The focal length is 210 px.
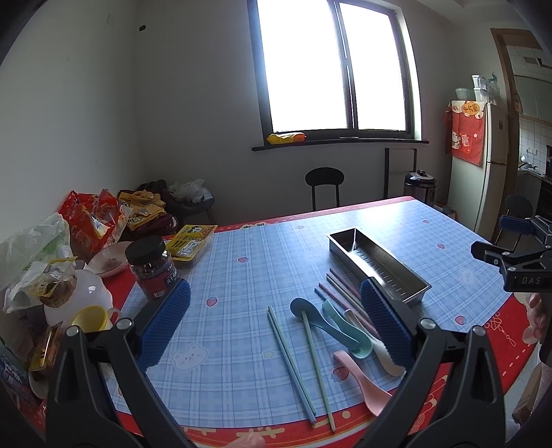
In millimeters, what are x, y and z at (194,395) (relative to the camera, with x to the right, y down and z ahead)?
(-122, 260, 220)

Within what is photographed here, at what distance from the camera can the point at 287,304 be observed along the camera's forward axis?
39.2 centimetres

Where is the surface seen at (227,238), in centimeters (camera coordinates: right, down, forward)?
(-15.5, 5.6, 66.6)

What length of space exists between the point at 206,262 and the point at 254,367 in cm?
34.0

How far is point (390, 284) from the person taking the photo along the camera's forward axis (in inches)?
15.54

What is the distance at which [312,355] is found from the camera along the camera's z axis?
0.280 m

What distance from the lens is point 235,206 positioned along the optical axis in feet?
4.759

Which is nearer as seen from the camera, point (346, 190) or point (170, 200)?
point (170, 200)

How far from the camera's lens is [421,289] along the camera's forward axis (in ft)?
1.077

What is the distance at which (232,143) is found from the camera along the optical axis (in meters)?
1.301

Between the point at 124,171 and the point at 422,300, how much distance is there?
55.08 inches

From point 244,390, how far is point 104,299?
366mm

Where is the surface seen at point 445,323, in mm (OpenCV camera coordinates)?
(311, 189, 262)

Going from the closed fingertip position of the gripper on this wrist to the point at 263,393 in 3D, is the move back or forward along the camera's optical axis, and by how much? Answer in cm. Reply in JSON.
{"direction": "forward", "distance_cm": 9.7}

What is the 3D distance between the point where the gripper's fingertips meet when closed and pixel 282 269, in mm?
375

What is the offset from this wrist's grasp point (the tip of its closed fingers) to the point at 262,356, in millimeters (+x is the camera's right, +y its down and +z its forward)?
(-21, 182, 159)

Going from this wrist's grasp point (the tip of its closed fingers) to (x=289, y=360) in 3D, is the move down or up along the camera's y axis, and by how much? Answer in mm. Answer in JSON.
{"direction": "down", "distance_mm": 178}

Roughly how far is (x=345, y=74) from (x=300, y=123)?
1.900 ft

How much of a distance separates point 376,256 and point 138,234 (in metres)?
0.880

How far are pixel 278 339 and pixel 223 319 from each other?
119 millimetres

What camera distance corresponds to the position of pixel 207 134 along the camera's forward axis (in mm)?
1252

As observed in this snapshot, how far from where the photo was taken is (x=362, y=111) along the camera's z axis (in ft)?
4.824

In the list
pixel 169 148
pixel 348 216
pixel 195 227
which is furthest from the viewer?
pixel 169 148

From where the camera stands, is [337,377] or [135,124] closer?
[337,377]

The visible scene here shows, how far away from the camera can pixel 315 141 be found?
1.357m

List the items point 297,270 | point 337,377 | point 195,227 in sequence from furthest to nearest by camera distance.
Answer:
1. point 195,227
2. point 297,270
3. point 337,377

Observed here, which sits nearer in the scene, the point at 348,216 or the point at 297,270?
the point at 297,270
